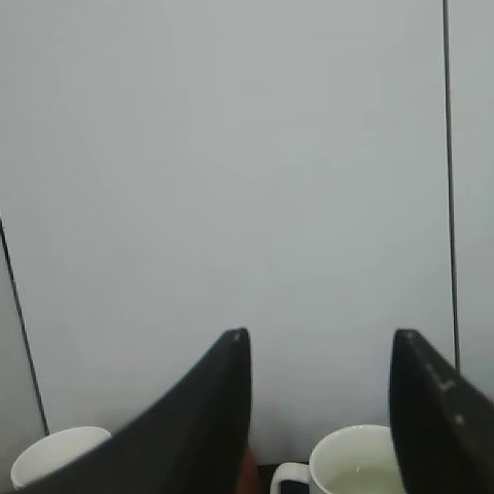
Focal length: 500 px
forward distance from the jaw tips along the gripper's axis to the white cup seen at x=353, y=468:
20.0cm.
gripper-frame in-plane TCP move to the white cup seen at x=353, y=468:
Right 3.2cm, down 23.5cm.
